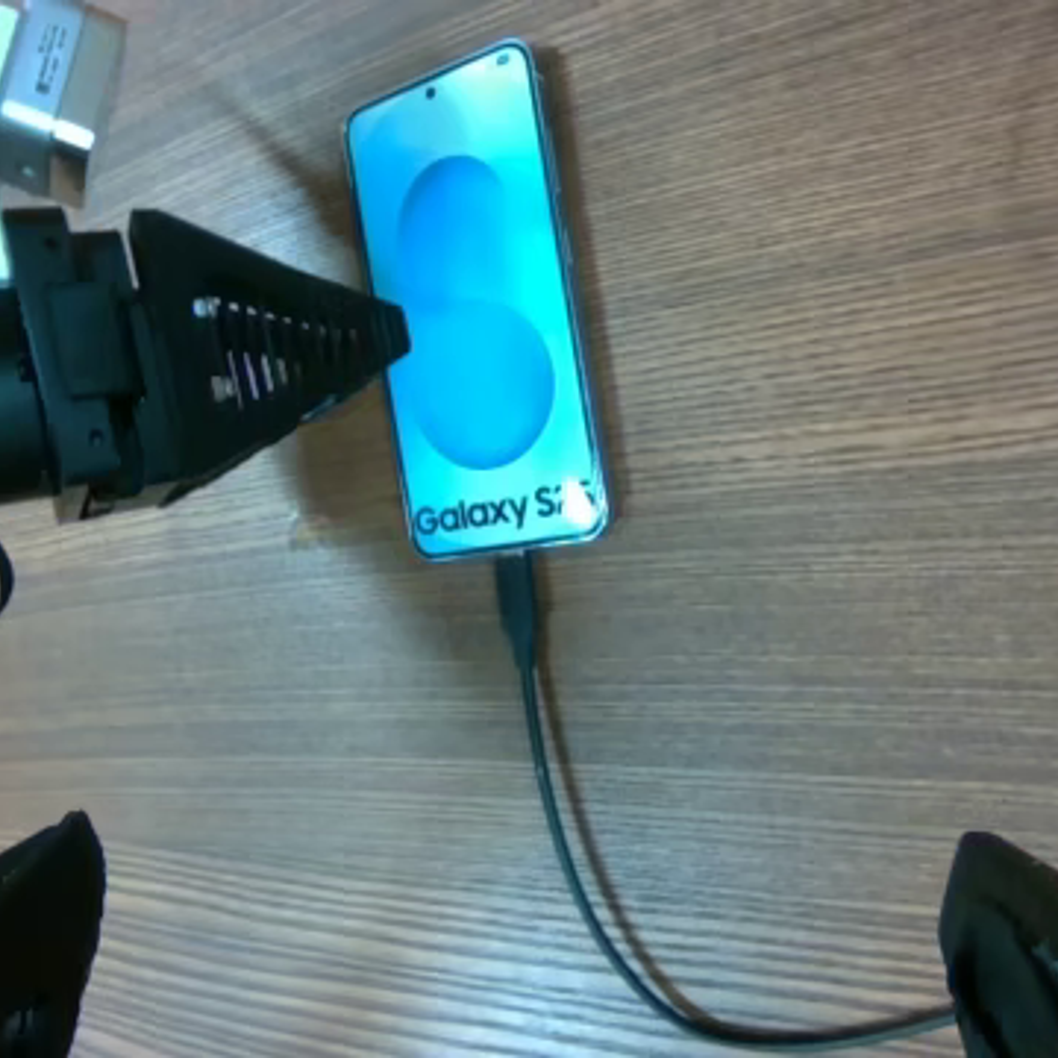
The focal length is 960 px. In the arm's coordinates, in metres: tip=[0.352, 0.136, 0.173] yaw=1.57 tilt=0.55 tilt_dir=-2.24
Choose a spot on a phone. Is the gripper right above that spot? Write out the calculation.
Phone: at (451, 142)
Going straight down, the gripper lands at: (819, 597)
Offset right in the image ≈ -0.109 m
Offset up in the image ≈ 0.132 m
Image right, in the arm's axes = (cos(yaw), sin(yaw)) = (cos(1.57), sin(1.57)) = (0.001, 1.000)
Image up, in the arm's axes = (-sin(yaw), cos(yaw)) = (-1.000, 0.001)
Move = offset right · image right + offset up · image up = -0.109 · (0.001, 1.000) + 0.132 · (-1.000, 0.001) = (-0.132, -0.109) m
New position = tip + move = (0.352, 0.136) + (-0.132, -0.109) = (0.220, 0.027) m
Distance to move = √((-0.132)² + (-0.109)²) = 0.171 m
Lined up (within 0.02 m)? 0.171 ≥ 0.02, so no
